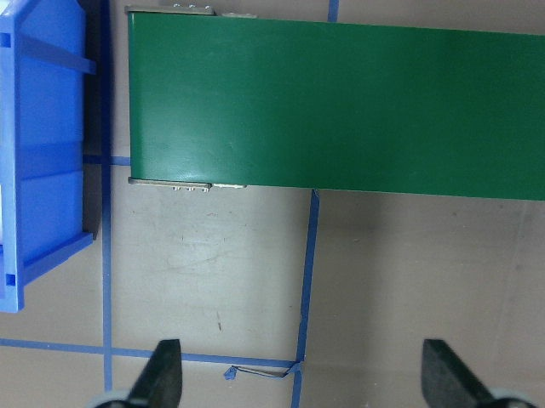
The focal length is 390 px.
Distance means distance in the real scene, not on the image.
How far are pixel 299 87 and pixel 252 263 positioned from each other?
21.3cm

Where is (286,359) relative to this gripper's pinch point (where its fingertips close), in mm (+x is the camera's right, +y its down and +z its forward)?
(2, 135, 331)

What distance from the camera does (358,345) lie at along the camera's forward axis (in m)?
0.487

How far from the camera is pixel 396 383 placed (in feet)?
1.627

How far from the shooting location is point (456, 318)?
47.8 cm

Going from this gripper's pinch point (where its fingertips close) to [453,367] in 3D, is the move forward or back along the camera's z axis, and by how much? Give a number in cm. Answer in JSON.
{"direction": "back", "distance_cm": 3.8}

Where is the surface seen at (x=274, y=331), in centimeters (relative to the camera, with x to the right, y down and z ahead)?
(0.0, 15.4, 48.4)

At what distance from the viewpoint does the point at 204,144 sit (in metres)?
0.374

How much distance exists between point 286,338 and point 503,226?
288 mm

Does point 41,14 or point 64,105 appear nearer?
point 41,14

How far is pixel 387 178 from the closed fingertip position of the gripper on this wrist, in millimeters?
251

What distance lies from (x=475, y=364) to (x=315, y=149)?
348mm

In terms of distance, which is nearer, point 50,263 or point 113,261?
point 50,263

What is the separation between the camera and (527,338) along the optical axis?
48.2 cm

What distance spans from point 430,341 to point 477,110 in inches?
11.55

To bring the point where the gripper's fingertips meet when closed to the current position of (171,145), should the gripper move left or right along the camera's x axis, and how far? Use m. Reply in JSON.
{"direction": "left", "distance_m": 0.110}

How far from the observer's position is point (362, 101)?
36.5cm

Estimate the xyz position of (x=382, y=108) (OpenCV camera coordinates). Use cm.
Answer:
(10.0, -9.0, 36.6)

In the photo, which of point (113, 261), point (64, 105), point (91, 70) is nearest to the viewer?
point (64, 105)

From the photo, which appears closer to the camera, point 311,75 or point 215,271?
point 311,75

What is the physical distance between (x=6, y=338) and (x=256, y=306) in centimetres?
31.7

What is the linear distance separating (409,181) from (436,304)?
0.608 ft

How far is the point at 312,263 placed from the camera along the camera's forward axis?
46.7cm

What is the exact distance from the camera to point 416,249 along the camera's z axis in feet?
1.516

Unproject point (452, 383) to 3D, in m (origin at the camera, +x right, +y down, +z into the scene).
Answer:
(0.054, 0.054, 0.120)

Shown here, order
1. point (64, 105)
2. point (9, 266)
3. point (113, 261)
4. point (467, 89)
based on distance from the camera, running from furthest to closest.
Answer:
1. point (113, 261)
2. point (64, 105)
3. point (467, 89)
4. point (9, 266)

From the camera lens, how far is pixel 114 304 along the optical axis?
1.576 ft
